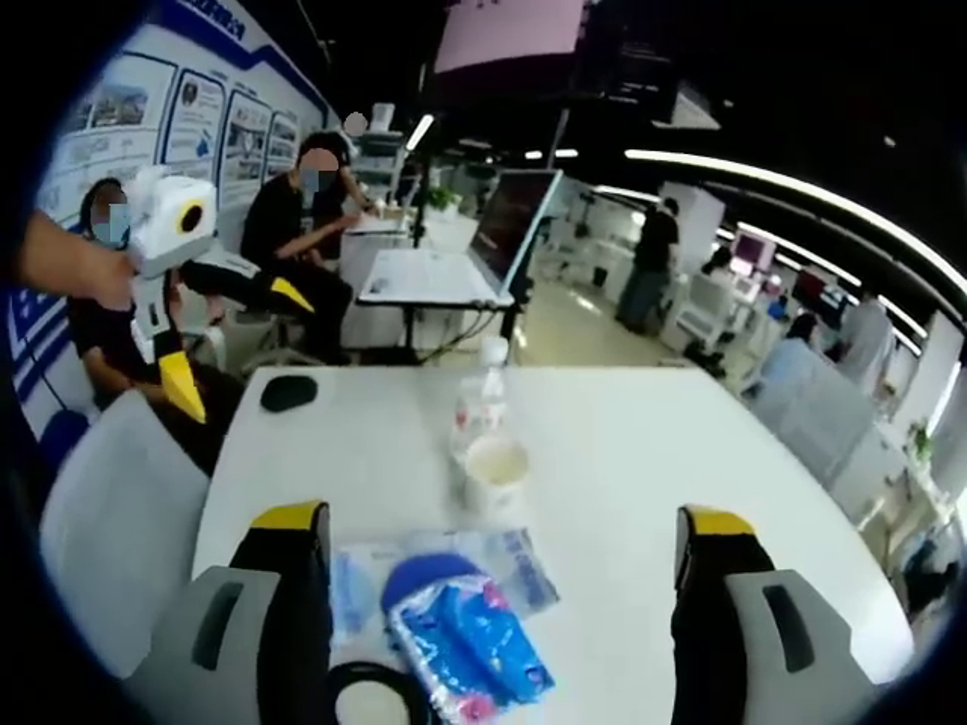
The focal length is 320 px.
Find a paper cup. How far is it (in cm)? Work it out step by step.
Pixel: (494, 467)
Edge pixels: (463, 476), (526, 476)
Size in pixels = 526 − 463 = 63 px
Real size ≈ 6.5 cm
Distance = focal length × real size ÷ size in pixels = 320 × 6.5 ÷ 63 = 33.0 cm
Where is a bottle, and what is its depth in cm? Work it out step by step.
Pixel: (481, 401)
Edge pixels: (458, 393), (506, 402)
Size in pixels = √((506 − 458)² + (402 − 393)²) = 49 px
Real size ≈ 5.5 cm
Distance = focal length × real size ÷ size in pixels = 320 × 5.5 ÷ 49 = 35.9 cm
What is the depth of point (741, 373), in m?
3.181
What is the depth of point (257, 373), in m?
0.454
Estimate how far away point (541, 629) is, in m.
0.235
